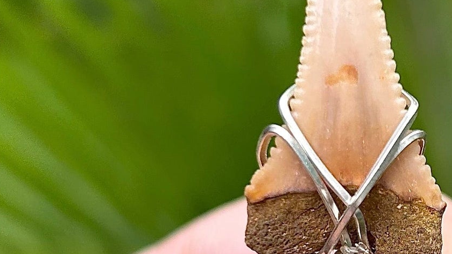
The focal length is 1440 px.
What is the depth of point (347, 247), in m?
0.163
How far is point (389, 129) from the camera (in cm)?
15.5
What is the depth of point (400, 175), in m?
0.157
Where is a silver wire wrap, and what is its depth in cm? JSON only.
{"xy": [338, 197], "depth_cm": 15.7}
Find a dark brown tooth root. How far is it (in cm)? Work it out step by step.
Pixel: (313, 225)
Opposite edges: (247, 220), (439, 235)
Apparent size = √((439 - 247)² + (235 - 220)²) = 193 px
Real size ≈ 2.1 cm
Distance = focal length × real size / apparent size = 1440 × 2.1 / 193 = 15.7 cm
